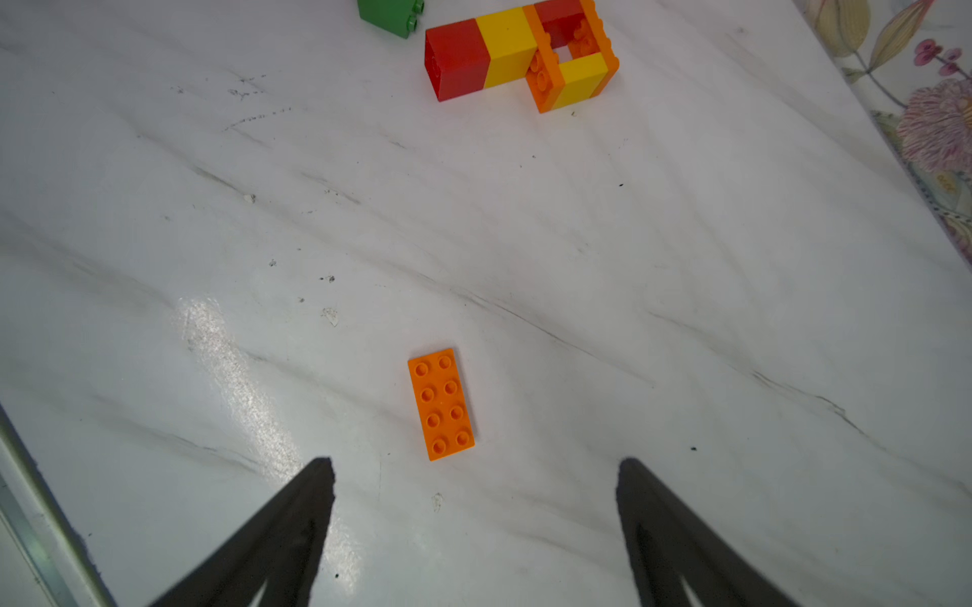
I'm curious how wide the orange plate at (440, 397) is. (in centimetres) Answer: 3.2
Find the depth of the small green brick at (390, 19). (in centimetres) Answer: 25.6
How much distance lies between the small green brick at (390, 19) and the orange plate at (440, 397), point to point? (in centimetres) Answer: 26.2
How far off is the orange plate at (440, 397) from whoever took this picture? (in centimetres) Answer: 23.2
